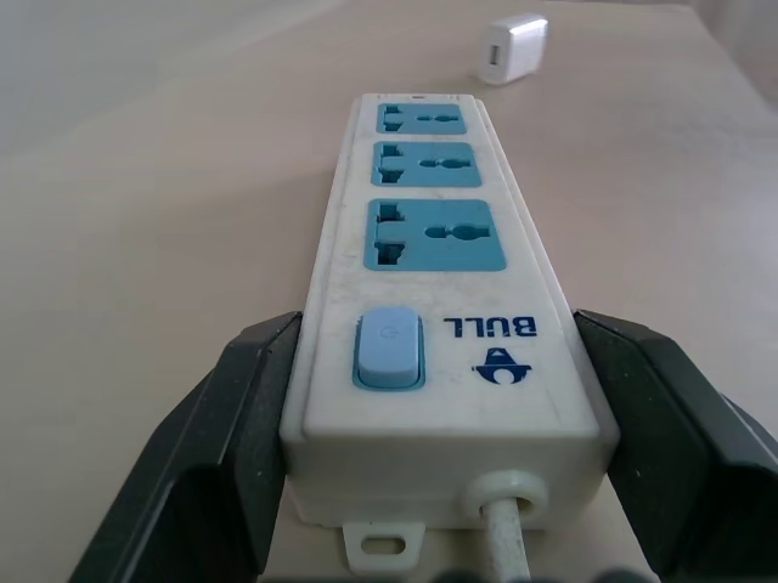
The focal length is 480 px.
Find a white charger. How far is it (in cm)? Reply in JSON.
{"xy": [512, 47], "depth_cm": 28.2}
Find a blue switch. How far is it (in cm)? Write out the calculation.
Pixel: (390, 343)
Edge pixels: (356, 347), (422, 347)
Size in the image = 422 − 356 = 66 px
Actual size ≈ 1.2 cm
Distance = focal length × actual size / size in the image = 480 × 1.2 / 66 = 8.7 cm
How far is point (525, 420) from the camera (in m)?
0.077
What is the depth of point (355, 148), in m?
0.158
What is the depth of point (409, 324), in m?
0.089
